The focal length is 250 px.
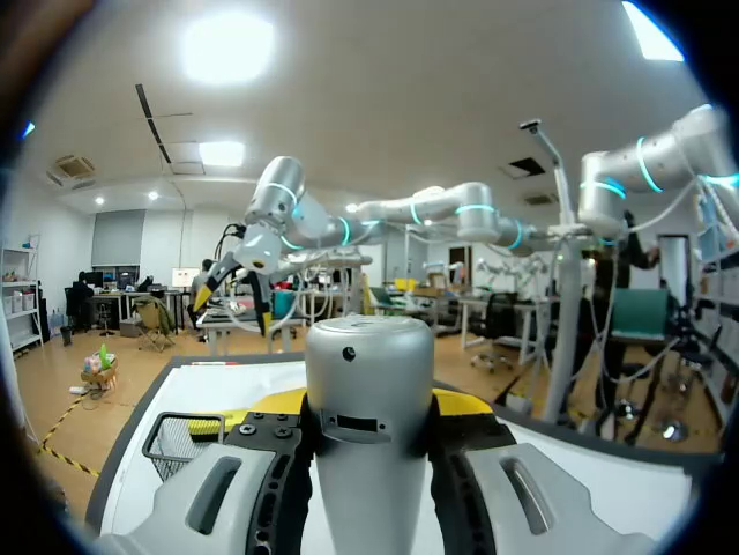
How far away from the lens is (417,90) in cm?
160.5

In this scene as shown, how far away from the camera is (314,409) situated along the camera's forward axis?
0.080 metres

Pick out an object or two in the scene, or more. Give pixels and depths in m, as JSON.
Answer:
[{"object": "probe", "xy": [367, 416], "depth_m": 0.072}]

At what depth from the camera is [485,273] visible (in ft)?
12.242

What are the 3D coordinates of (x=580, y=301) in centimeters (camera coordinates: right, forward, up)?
(82.6, 73.2, -6.1)

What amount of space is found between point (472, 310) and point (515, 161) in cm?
237.5

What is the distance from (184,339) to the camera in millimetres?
3051

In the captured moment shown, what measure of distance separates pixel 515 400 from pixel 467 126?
8.248 ft

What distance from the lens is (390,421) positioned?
72 millimetres

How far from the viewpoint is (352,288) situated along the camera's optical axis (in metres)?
2.417

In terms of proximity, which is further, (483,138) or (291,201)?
(483,138)

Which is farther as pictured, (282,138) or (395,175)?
(395,175)

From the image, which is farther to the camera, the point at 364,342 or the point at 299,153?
the point at 299,153

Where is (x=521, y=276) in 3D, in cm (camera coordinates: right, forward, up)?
(198.0, 291.1, 12.6)

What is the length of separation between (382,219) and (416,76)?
162.1 centimetres

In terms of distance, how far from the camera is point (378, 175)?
11.494 ft

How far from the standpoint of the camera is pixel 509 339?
296.5cm

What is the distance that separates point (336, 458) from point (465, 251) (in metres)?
5.576
